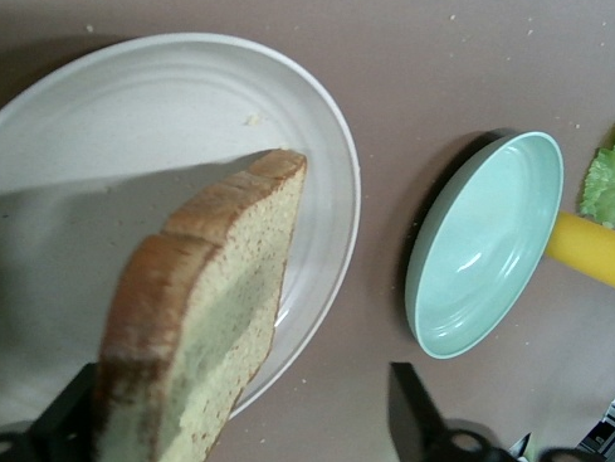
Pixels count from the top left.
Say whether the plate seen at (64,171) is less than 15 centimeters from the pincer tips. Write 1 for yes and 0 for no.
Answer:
1
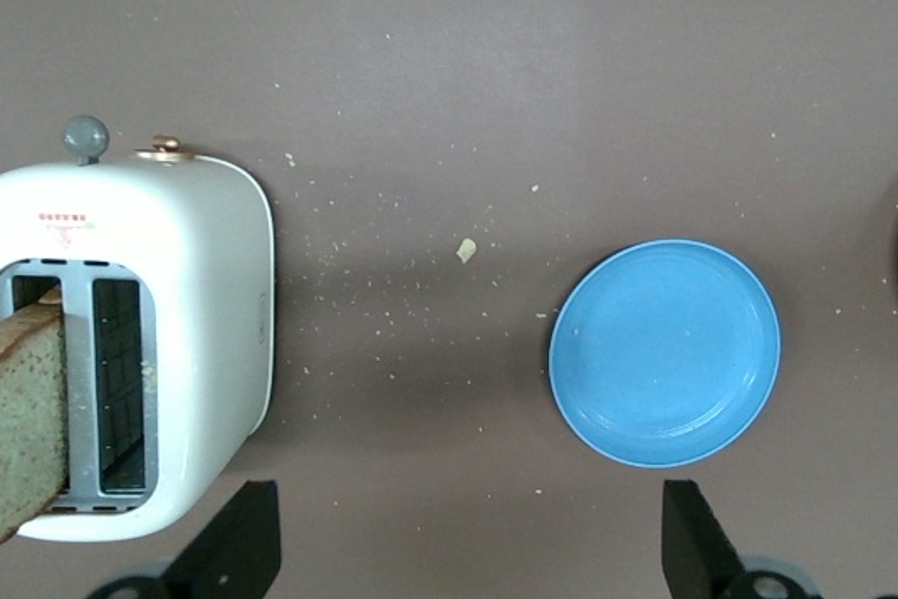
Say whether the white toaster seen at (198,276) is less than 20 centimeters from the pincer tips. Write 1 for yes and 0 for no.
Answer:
0
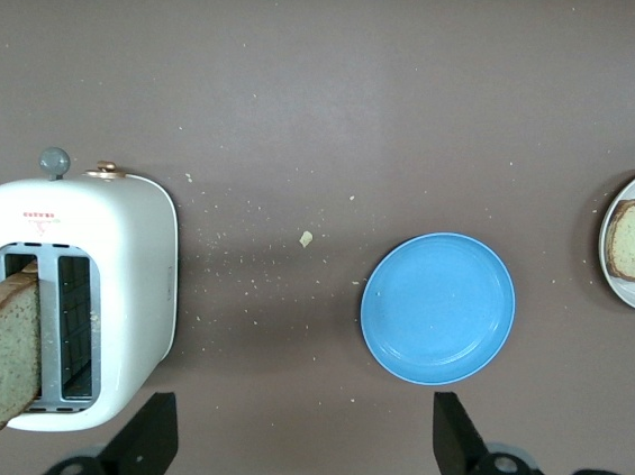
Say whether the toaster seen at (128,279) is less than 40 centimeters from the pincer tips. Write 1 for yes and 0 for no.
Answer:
1
